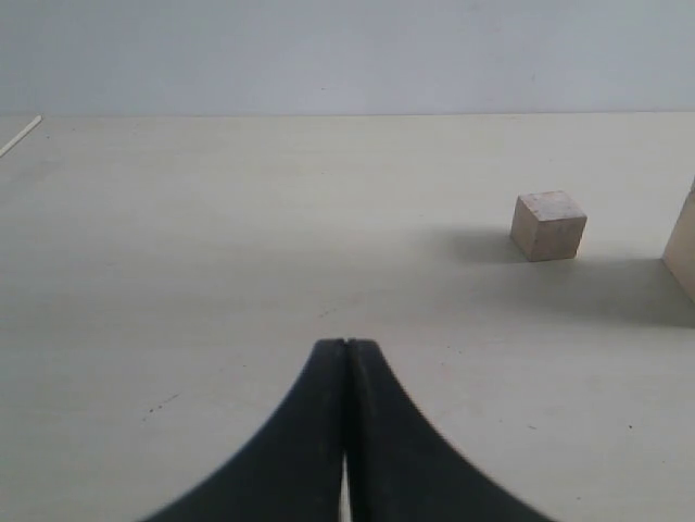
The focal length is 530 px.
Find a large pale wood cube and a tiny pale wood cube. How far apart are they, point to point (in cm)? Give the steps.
Large pale wood cube: at (679, 255), depth: about 41.0 cm
Tiny pale wood cube: at (548, 222), depth: about 40.8 cm
Difference across the image: about 10.1 cm
Depth difference = 41.0 - 40.8 = 0.2 cm
Distance = sqrt(difference across the image^2 + depth difference^2) = sqrt(10.1^2 + 0.2^2) = 10.1 cm
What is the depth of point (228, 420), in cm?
31.2
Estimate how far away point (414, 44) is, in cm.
61.7
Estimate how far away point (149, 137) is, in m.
0.621
